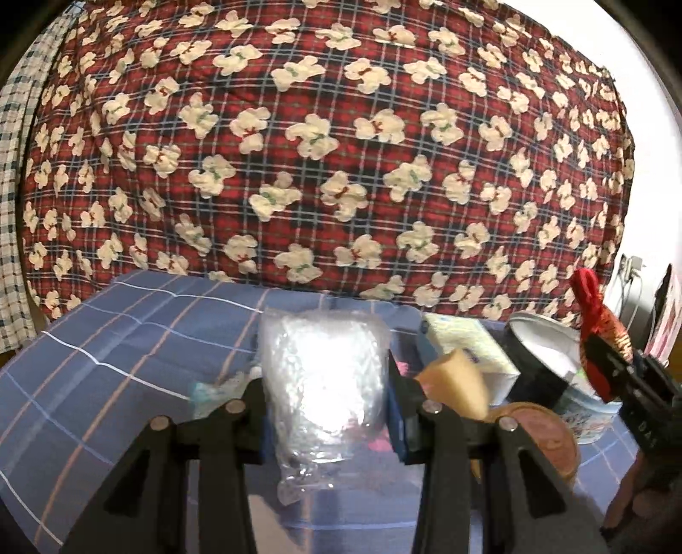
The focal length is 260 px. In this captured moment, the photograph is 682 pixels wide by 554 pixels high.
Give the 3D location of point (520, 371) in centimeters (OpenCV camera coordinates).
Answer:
(22.8, 9.8, 24.7)

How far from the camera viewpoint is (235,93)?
29.1cm

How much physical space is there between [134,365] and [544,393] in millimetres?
446

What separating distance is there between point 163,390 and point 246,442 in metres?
0.18

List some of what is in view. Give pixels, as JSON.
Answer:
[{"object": "blue checked bed sheet", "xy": [106, 362]}]

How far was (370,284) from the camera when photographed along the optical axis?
0.45 metres

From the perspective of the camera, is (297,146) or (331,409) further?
(297,146)

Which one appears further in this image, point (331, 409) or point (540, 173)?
point (540, 173)

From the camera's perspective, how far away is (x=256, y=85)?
0.29 m

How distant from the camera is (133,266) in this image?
1.406 ft

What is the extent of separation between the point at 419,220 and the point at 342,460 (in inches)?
15.32

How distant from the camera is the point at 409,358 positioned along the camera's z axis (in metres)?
0.32

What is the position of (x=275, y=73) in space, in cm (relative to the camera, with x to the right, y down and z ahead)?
(-8.8, -32.7, 28.3)

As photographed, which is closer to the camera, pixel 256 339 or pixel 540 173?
pixel 256 339

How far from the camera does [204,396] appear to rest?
6.47 inches

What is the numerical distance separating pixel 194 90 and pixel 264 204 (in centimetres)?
24.1

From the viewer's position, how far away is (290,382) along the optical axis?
9.1 centimetres

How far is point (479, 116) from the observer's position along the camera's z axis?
0.32m
